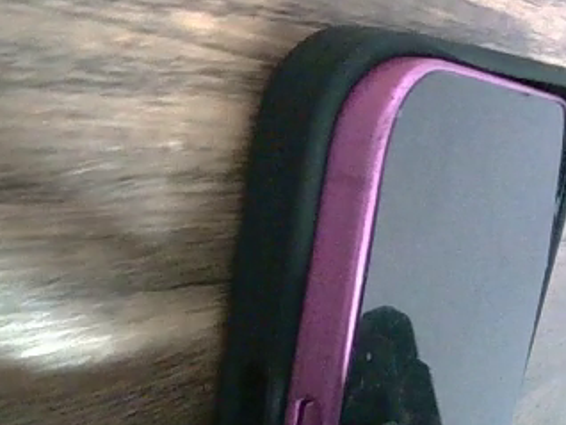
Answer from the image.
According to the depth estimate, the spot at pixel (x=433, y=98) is 9 cm from the camera.
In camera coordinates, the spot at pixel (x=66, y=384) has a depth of 8 cm.
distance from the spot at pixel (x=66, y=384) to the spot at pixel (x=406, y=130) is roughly 5 cm
